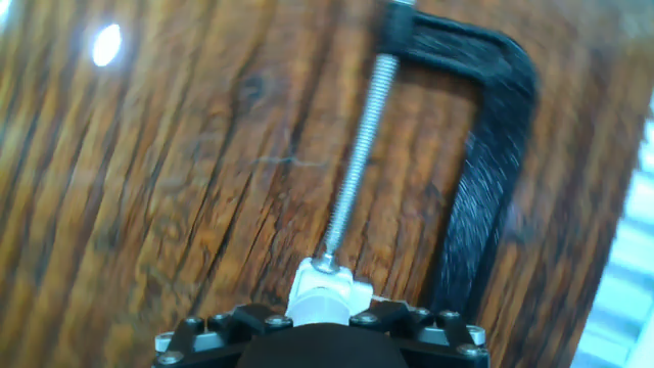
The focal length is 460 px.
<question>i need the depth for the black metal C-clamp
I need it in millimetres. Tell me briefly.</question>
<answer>Depth: 357 millimeters.</answer>
